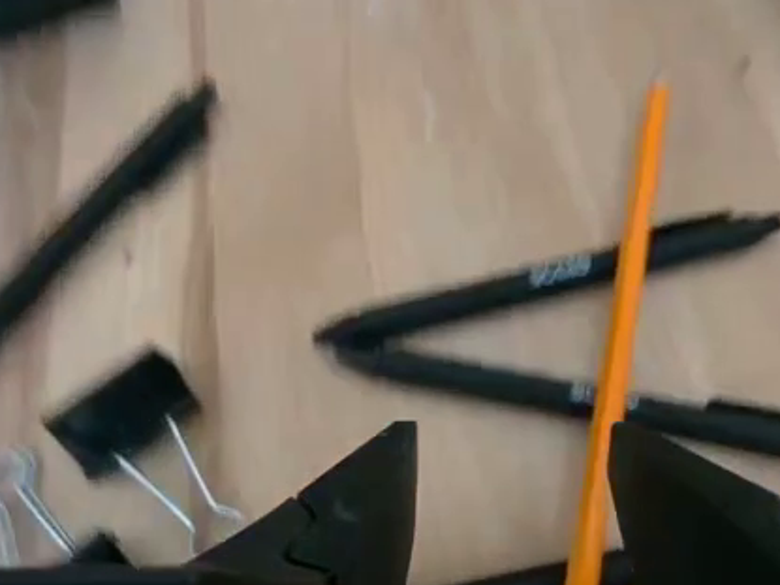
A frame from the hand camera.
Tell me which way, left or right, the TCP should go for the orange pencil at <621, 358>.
Right, as far as I can tell.
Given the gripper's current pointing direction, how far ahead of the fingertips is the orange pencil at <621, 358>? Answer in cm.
5.8 centimetres from the fingertips.
